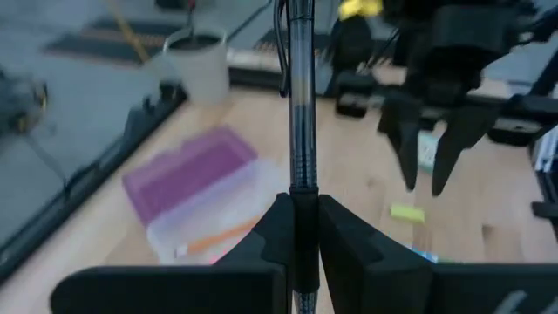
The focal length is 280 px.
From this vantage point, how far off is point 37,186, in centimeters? 173.4 centimeters or so.
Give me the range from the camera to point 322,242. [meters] About 0.093 meters.
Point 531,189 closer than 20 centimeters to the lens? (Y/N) N.
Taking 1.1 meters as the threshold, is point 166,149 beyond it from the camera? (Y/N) N.
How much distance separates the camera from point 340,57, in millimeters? 578 millimeters from the camera.
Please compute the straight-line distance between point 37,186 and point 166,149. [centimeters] They're about 178.3 centimeters apart.
